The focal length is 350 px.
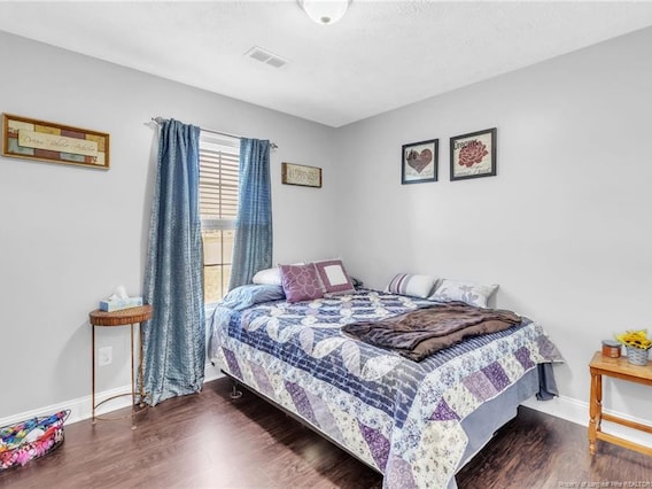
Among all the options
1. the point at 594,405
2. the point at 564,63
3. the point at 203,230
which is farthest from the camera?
the point at 203,230

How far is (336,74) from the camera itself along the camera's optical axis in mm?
2768

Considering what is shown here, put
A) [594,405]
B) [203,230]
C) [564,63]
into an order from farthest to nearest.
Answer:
[203,230] → [564,63] → [594,405]

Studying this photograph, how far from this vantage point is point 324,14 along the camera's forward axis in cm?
188

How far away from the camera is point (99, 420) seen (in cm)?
239

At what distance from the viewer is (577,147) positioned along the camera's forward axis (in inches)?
97.2

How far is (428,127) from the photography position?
331 cm

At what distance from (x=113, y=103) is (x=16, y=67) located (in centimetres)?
55

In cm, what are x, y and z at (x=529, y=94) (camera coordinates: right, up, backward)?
(152, 112, -268)

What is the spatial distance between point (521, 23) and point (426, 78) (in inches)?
32.2

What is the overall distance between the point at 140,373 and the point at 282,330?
49.8 inches

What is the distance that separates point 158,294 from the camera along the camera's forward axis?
273cm

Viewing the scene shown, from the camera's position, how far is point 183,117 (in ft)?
9.57

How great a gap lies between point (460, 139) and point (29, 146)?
3204 millimetres

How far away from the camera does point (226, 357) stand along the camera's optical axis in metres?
2.77

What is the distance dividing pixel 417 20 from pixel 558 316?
7.19ft

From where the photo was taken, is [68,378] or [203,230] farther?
[203,230]

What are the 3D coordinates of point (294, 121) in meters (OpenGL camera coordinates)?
(-0.35, 1.33, -3.77)

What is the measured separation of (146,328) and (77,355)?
46cm

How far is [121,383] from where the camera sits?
2.60 metres

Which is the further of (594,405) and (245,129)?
(245,129)

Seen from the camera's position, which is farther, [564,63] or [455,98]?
[455,98]

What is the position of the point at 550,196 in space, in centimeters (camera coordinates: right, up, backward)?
(161, 34, -259)
